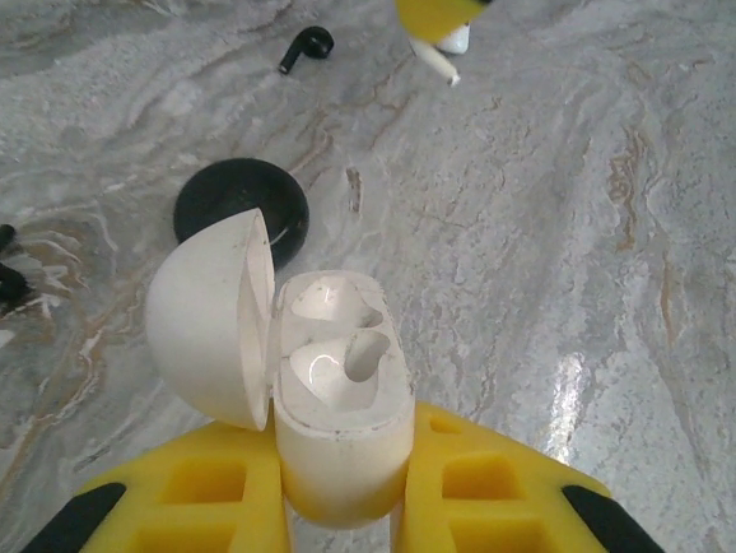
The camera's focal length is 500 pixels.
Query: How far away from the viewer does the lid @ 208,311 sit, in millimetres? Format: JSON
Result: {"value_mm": 65}
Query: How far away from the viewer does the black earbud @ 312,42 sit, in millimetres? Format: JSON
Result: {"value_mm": 245}
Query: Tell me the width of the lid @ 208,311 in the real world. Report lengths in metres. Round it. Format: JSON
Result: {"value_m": 0.02}
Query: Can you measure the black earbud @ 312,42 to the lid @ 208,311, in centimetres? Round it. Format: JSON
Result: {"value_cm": 21}
